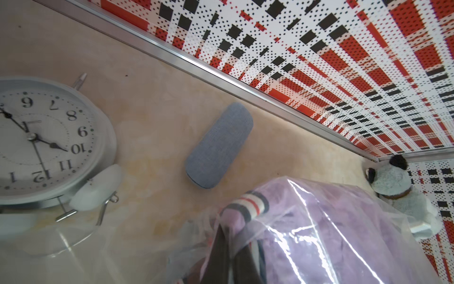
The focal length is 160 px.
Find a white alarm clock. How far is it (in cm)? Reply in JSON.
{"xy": [46, 140], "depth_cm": 14.1}
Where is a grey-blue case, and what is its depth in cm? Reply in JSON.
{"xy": [218, 144], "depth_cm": 24.5}
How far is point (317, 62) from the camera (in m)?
0.319
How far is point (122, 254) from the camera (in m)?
0.184
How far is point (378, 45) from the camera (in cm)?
27.0
